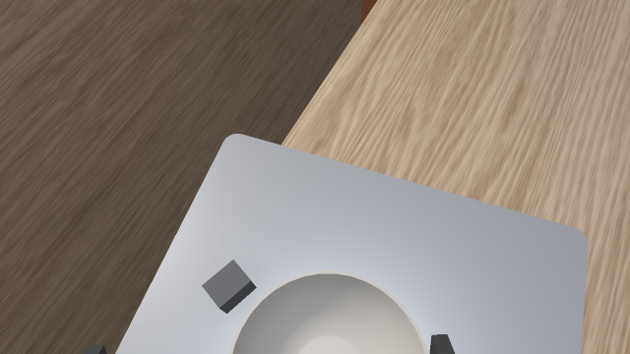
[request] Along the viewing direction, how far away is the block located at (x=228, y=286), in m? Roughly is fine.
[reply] 0.40 metres
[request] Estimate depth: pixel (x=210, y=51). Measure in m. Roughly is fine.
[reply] 0.89 metres
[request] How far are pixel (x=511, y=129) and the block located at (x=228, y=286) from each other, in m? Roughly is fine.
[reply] 0.37 metres
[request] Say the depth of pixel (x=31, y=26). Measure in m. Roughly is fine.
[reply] 0.53 metres
